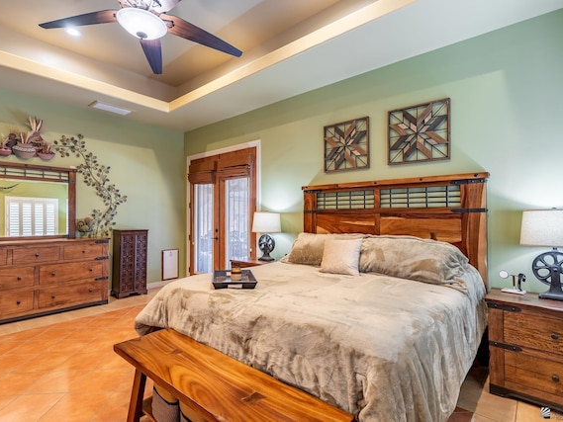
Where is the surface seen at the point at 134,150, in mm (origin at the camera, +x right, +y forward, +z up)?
(-2473, 4978, 1010)

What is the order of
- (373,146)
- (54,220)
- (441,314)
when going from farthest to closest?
(54,220)
(373,146)
(441,314)

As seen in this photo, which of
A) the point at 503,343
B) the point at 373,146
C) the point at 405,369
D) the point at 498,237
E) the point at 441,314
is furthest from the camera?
the point at 373,146

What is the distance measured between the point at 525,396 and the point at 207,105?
4.43 m

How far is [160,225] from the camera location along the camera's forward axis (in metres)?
5.33

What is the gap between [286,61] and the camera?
3.12m

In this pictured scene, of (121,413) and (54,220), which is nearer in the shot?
(121,413)

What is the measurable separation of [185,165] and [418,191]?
4171 mm

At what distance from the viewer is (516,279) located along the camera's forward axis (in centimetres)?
255

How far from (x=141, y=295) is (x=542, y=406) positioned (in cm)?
475

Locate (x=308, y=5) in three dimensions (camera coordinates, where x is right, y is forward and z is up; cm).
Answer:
(26, 300, 203)

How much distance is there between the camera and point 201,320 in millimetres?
1845

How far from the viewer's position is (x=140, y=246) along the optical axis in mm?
4678

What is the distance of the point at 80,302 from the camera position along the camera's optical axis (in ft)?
13.1

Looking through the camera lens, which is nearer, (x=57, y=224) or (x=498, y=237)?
(x=498, y=237)

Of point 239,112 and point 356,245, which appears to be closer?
point 356,245

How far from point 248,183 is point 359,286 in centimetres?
279

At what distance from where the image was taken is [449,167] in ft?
9.35

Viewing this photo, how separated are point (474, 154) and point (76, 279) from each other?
4.81 meters

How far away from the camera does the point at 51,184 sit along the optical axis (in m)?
4.09

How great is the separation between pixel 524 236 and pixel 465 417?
129 centimetres

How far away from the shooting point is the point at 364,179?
3.37m

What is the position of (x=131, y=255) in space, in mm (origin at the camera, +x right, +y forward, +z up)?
(-2317, 4569, -685)
